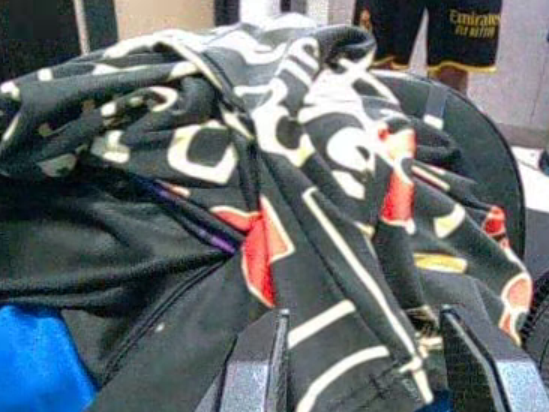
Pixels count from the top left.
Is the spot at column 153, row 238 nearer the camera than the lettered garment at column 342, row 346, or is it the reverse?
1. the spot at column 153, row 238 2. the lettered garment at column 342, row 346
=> 2.
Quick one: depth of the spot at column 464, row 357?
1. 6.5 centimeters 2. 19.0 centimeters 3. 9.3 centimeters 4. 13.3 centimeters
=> 3.
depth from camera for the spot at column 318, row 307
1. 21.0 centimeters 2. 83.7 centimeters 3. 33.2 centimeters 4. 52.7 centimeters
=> 1.
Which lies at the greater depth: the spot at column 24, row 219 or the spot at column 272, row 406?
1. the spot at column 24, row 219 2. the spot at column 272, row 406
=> 1.
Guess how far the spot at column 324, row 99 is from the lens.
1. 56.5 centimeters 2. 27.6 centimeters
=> 2.
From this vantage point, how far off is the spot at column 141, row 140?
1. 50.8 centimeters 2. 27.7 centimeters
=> 2.
